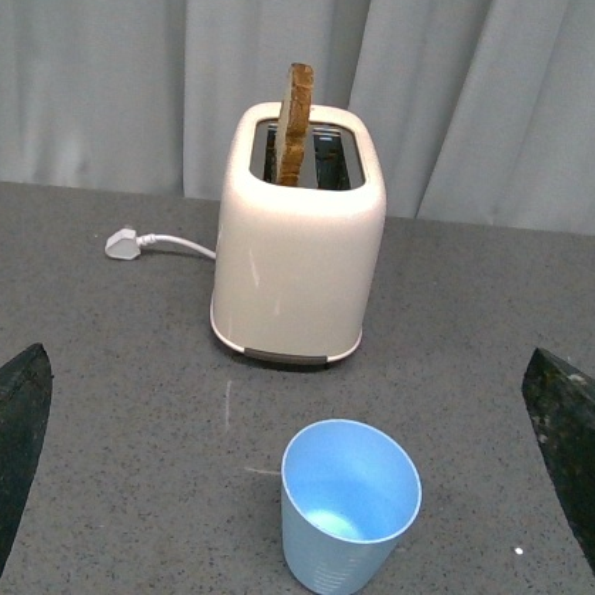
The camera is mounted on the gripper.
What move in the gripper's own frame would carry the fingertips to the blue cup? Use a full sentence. Getting the fingertips onto the blue cup requires moving 0.067 meters right, 0.238 meters down and 0.166 meters forward.
